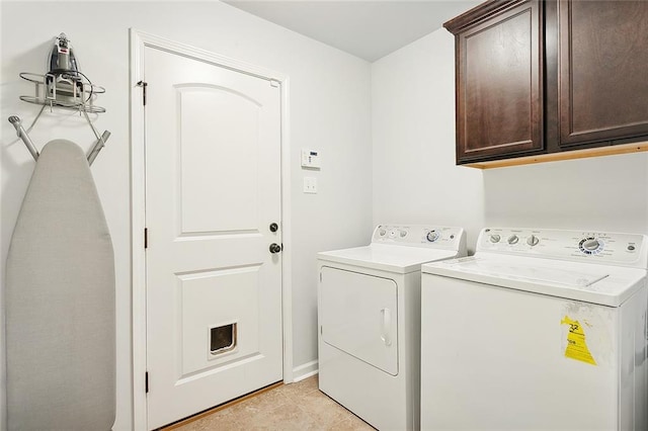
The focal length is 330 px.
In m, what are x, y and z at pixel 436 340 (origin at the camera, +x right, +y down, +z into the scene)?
(0.51, 0.56, 1.47)

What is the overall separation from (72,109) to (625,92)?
230 cm

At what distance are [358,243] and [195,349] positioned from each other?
1.43m

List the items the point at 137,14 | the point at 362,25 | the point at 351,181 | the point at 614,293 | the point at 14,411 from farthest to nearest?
1. the point at 351,181
2. the point at 362,25
3. the point at 137,14
4. the point at 14,411
5. the point at 614,293

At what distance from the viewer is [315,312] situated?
241 cm

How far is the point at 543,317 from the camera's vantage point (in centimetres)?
113

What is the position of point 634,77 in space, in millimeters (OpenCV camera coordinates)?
(1147, -511, 1202)

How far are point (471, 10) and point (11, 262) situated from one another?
238cm

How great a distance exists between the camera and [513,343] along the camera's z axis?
1.20 meters

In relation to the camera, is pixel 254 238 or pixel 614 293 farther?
pixel 254 238

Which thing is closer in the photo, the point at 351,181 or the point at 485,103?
the point at 485,103

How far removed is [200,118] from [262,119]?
407 millimetres

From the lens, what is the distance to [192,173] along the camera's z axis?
6.08 feet

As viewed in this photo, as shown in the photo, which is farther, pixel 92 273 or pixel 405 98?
pixel 405 98

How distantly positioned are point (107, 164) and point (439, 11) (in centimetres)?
210

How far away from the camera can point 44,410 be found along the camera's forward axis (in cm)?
133

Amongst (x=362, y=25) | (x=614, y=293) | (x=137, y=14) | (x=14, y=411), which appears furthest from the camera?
(x=362, y=25)

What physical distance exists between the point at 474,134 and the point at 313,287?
1.46m

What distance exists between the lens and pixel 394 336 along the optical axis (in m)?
1.62

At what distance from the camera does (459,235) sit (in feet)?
6.55

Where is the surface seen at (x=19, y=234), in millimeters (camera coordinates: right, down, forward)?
(-1243, 76, 1328)

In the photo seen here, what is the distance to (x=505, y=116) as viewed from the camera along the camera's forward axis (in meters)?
1.58

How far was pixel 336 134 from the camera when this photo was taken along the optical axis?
254 centimetres
